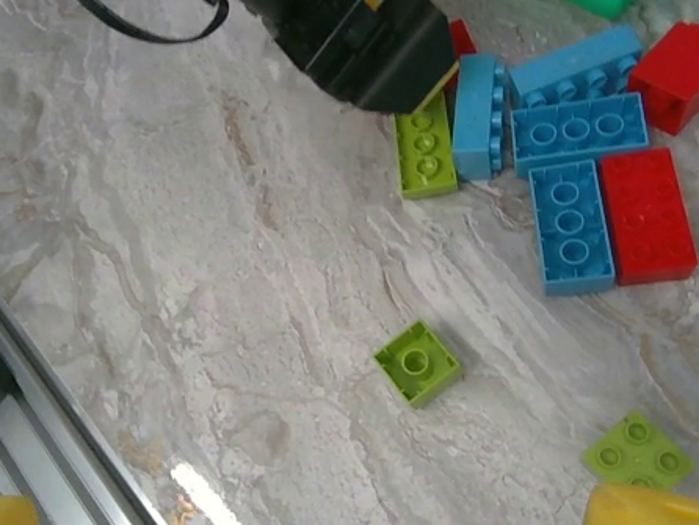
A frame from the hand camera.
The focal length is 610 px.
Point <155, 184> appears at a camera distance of 42.3 centimeters.
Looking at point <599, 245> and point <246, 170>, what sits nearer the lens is point <599, 245>.
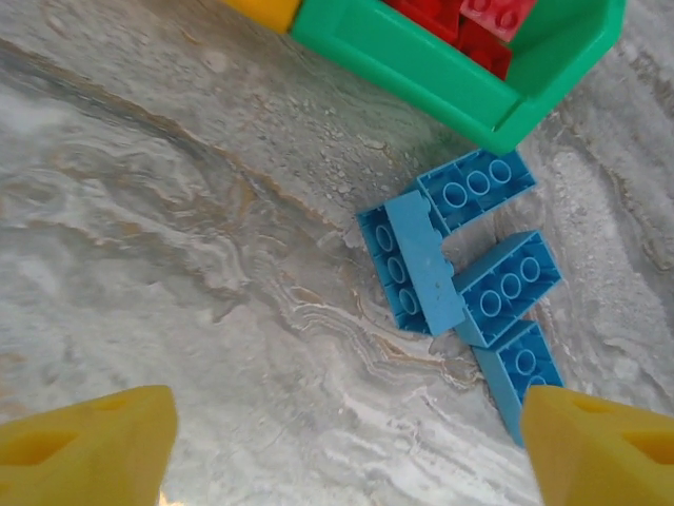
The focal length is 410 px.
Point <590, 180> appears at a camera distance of 27.1 centimeters.
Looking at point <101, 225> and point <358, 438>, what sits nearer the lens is point <101, 225>.
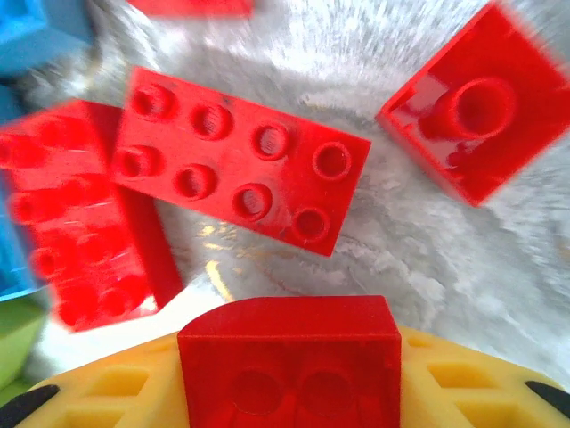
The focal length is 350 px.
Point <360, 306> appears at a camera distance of 8.6 centimeters.
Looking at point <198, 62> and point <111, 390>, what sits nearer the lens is point <111, 390>.
